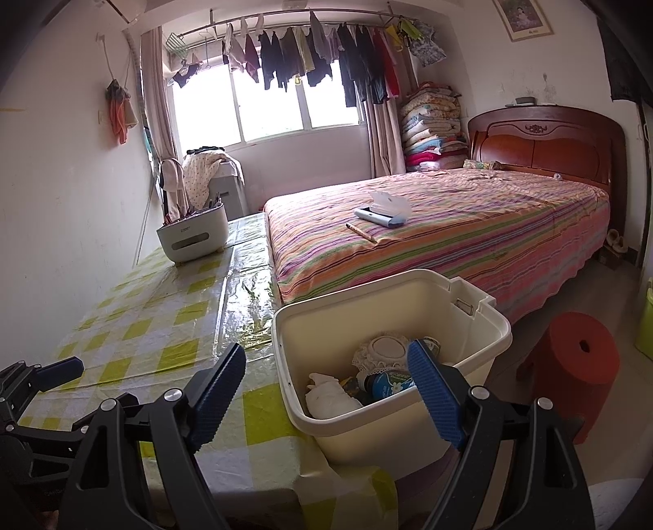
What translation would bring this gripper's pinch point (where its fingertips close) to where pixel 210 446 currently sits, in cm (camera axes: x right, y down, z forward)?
(-8.8, 9.1, 1.3)

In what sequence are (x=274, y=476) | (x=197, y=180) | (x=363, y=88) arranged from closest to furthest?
(x=274, y=476) → (x=197, y=180) → (x=363, y=88)

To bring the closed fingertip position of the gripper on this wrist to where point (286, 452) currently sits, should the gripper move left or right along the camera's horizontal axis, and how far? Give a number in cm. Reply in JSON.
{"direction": "left", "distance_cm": 2.8}

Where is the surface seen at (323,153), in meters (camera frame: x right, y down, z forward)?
(-0.039, -1.476, 2.733)

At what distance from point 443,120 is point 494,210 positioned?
7.623 feet

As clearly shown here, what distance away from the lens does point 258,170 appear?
2.612 metres

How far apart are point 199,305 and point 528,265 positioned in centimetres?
84.2

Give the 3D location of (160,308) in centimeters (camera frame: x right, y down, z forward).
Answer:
(-30.3, 5.7, 38.3)

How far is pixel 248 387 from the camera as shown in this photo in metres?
0.199

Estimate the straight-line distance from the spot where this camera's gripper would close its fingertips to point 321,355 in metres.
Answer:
0.194

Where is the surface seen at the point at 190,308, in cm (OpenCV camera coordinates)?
(-22.1, 5.0, 36.4)

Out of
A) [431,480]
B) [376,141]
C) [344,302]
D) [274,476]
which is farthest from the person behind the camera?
[376,141]

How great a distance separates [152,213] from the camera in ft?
4.471

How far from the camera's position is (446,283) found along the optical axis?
0.943ft

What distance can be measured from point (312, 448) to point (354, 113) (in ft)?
10.933

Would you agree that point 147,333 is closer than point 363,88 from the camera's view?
Yes

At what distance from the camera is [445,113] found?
207.7cm

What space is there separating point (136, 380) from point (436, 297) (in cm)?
39.2

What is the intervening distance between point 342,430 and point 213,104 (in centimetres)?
319.8

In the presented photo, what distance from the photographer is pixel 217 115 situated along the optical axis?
223.8cm

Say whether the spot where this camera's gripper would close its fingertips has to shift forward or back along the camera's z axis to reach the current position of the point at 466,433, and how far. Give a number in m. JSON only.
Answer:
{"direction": "back", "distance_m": 0.074}

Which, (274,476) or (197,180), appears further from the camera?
(197,180)

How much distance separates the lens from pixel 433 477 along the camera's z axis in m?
0.358

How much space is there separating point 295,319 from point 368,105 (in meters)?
2.993

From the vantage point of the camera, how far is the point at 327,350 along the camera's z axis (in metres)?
0.313

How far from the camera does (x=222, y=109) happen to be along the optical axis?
87.61 inches

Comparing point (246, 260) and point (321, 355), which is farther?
point (246, 260)
